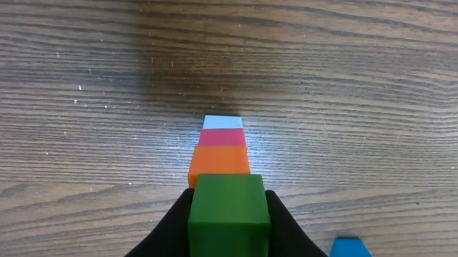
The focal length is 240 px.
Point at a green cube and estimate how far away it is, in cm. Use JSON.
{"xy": [230, 218], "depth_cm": 7.6}
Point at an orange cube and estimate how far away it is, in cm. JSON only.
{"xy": [217, 160], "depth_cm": 10.8}
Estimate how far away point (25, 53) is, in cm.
14.9
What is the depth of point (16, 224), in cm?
20.2
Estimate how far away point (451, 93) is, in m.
0.165
